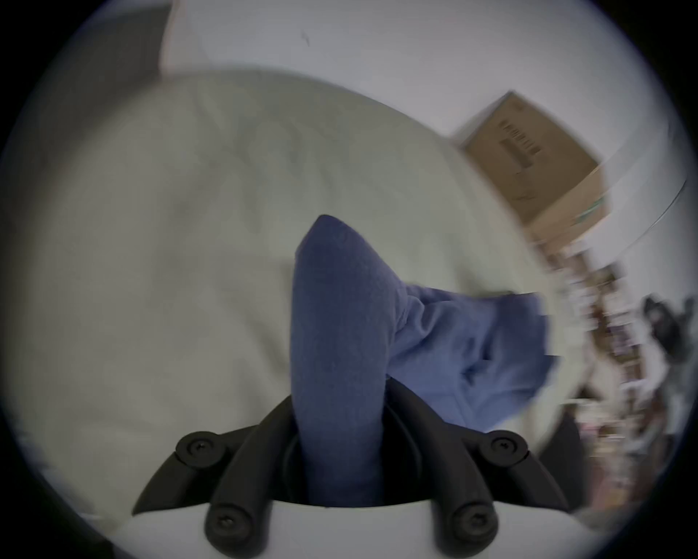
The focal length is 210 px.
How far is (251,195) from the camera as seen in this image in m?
0.13

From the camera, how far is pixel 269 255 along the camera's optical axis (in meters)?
0.12

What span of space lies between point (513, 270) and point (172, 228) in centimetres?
36.8

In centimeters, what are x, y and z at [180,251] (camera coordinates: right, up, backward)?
(-10.6, 1.8, -10.0)

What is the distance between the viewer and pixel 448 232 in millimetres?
198

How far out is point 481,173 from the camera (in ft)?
1.36

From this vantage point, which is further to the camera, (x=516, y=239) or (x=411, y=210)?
(x=516, y=239)

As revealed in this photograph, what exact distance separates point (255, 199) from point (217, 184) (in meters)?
0.04

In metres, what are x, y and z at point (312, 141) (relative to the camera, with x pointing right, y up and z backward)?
(-0.040, 0.148, -0.185)

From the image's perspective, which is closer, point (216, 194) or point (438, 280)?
point (216, 194)

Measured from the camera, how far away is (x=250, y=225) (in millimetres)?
123

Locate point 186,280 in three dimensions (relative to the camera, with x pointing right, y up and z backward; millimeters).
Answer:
(-95, 0, -97)

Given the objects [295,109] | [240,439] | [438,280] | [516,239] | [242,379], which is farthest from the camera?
[516,239]

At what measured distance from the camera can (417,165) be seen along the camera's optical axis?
0.826ft

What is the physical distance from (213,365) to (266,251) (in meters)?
0.07

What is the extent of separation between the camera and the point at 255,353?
0.10 m

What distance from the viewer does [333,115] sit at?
24.2 centimetres

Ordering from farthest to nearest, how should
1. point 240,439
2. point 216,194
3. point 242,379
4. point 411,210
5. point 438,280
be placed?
point 411,210 > point 438,280 > point 216,194 > point 242,379 > point 240,439

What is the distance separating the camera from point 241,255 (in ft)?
0.38

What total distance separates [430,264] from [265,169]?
0.16m

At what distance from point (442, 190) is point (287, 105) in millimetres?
249

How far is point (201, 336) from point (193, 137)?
0.646ft

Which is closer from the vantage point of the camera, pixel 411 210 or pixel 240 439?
pixel 240 439
